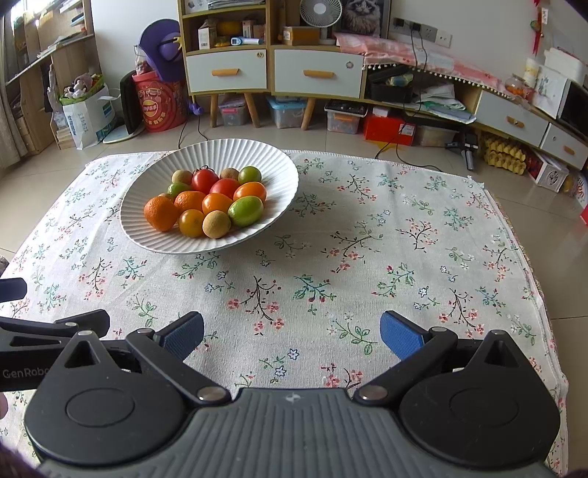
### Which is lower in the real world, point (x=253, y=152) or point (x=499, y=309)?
point (x=499, y=309)

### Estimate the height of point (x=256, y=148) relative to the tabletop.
~4.1 cm

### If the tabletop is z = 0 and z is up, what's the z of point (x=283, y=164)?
~4.0 cm

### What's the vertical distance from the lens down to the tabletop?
~21.7 cm

